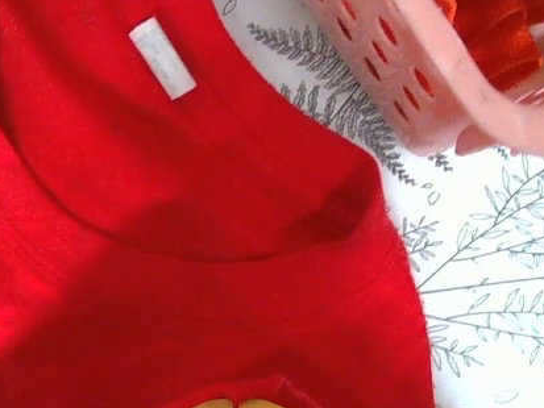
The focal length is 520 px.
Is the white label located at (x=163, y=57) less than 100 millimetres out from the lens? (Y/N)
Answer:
N.
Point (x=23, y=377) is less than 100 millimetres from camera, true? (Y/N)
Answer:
N.
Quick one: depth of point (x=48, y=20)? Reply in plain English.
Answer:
Estimated at 178 millimetres.
